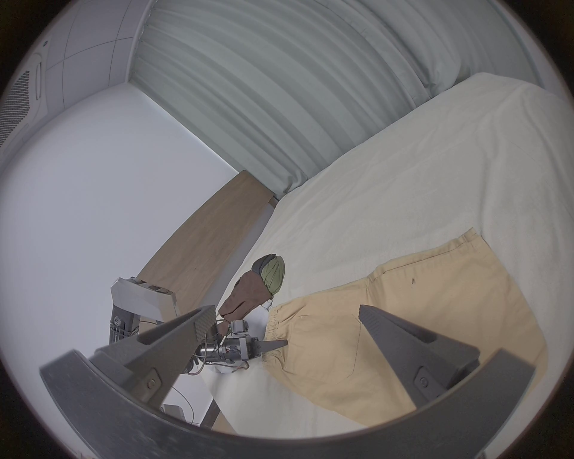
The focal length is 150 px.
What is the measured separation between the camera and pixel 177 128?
1.168 m

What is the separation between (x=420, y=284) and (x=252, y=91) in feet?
4.548

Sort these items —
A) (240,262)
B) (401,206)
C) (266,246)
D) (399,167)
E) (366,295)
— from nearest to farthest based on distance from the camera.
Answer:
(366,295) → (401,206) → (399,167) → (266,246) → (240,262)

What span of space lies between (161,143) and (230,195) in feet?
2.706

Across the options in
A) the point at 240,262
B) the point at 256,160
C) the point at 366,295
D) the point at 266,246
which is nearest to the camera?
the point at 366,295

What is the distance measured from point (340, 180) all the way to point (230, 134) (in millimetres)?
1057

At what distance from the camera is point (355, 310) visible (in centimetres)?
25.2

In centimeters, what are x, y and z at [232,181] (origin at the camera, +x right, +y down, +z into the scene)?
(-47.3, -42.7, 129.7)

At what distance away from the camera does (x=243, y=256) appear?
43.77 inches

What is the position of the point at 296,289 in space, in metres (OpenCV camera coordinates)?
(0.031, 0.179, 0.453)

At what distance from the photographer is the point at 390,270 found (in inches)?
8.70

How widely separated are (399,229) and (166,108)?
2.073 meters

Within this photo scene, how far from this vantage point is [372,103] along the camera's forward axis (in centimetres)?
74.0

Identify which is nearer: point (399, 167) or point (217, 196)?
point (399, 167)

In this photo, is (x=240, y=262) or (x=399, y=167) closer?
(x=399, y=167)

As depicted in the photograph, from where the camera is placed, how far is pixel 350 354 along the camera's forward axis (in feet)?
0.635

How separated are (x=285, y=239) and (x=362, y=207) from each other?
0.407 m

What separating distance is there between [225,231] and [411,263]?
110.2 cm

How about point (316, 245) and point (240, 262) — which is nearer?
point (316, 245)

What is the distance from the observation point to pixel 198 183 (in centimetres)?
115.8

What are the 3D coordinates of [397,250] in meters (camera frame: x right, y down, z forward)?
(0.227, 0.043, 0.273)

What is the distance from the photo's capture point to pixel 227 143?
48.92 inches

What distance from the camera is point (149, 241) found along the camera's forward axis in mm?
786
